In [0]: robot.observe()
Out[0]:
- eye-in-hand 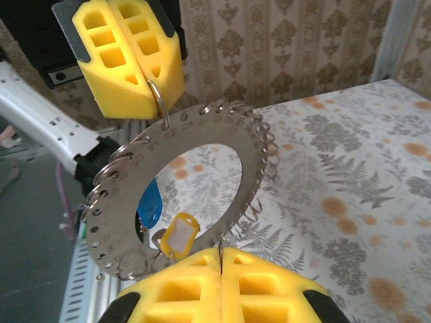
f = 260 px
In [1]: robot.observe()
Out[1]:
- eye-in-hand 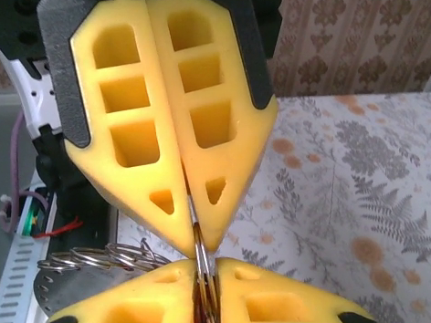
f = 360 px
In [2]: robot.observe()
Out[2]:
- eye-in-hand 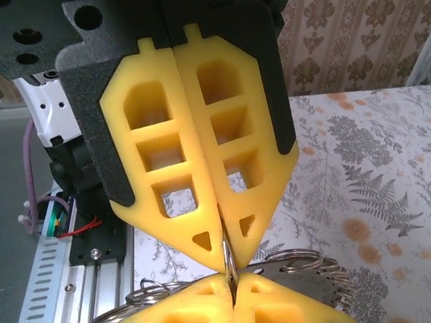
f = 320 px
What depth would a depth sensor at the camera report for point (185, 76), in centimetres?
7.7
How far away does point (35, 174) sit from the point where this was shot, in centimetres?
53.9
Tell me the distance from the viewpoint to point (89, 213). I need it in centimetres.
45.0
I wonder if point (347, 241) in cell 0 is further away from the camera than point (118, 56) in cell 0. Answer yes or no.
Yes.
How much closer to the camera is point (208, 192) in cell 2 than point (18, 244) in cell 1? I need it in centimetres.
36.4
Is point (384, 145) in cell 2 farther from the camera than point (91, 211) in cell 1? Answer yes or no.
Yes.
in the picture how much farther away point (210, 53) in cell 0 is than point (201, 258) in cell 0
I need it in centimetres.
58.5
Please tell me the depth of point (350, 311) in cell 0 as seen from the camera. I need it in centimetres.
33.2
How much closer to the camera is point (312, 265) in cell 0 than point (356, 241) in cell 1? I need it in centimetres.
10.4
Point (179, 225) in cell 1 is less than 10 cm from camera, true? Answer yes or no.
Yes.
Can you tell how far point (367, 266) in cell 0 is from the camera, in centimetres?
37.0
